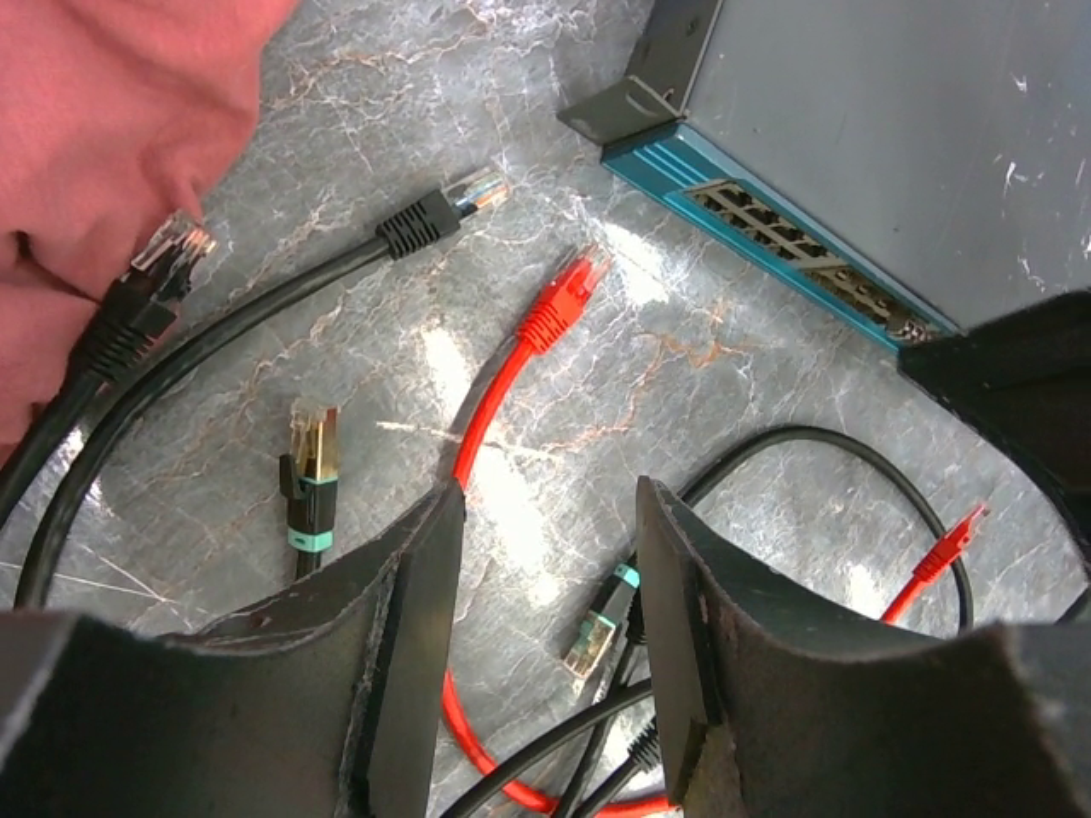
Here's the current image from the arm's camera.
The red plug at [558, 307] sits, compared with the red cloth at [126, 94], to the right in the photo.
Pushing the red plug to the red cloth at [126, 94] moves it, in depth from the camera, closer
For the red plug versus the red cloth at [126, 94] in the camera frame, the vertical direction is down.
